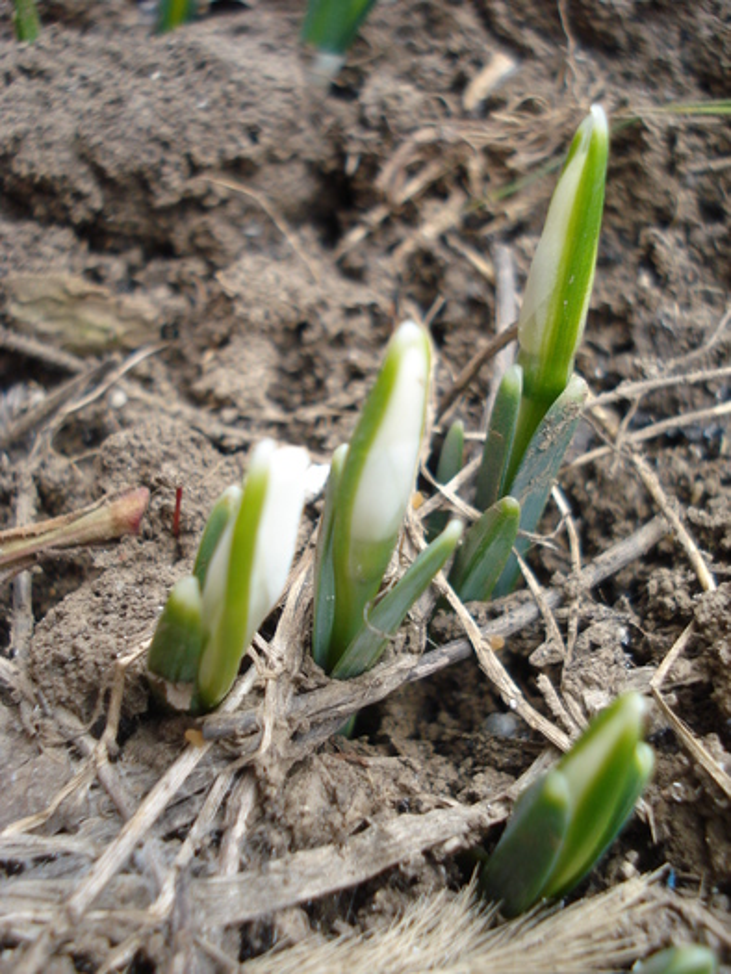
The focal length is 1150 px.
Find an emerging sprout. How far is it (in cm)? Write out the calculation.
Pixel: (548, 347)
Edge pixels: (496, 592), (596, 106)
Size in the image = √((596 − 496)² + (592 − 106)²) = 496 px
Actual size ≈ 7.2 cm
Distance = focal length × actual size / size in the image = 1150 × 7.2 / 496 = 16.7 cm
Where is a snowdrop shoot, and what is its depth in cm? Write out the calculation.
Pixel: (370, 492)
Edge pixels: (325, 666), (418, 325)
Size in the image = √((418 − 325)² + (666 − 325)²) = 353 px
Actual size ≈ 4.4 cm
Distance = focal length × actual size / size in the image = 1150 × 4.4 / 353 = 14.3 cm
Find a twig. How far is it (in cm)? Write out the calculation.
Pixel: (433, 659)
Edge pixels: (206, 737), (666, 533)
Size in the image = √((666 − 206)² + (737 − 533)²) = 503 px
Actual size ≈ 7.3 cm
Distance = focal length × actual size / size in the image = 1150 × 7.3 / 503 = 16.7 cm
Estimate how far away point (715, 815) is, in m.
0.16
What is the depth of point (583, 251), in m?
0.16
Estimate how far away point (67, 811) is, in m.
0.15
